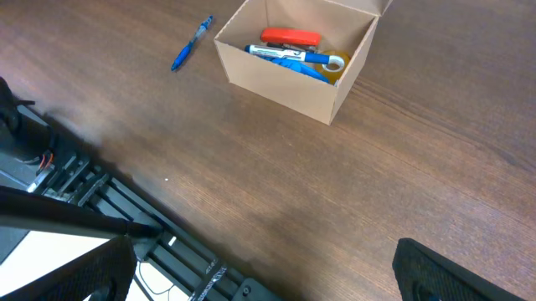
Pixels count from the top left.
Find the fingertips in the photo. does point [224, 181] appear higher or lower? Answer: Point [224, 181] is higher in the photo.
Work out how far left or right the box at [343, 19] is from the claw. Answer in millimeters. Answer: Roughly 114 millimeters to the right for the box at [343, 19].
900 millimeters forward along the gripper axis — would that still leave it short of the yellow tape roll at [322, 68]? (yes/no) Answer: no
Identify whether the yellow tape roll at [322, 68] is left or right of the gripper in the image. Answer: My answer: right.
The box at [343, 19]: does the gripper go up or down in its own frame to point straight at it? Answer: For pointing at the box at [343, 19], the required vertical shift in gripper coordinates is up.
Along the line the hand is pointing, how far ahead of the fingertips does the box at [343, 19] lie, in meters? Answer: 0.378 meters more.
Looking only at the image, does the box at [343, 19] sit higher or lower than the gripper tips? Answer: The box at [343, 19] is higher in the image.
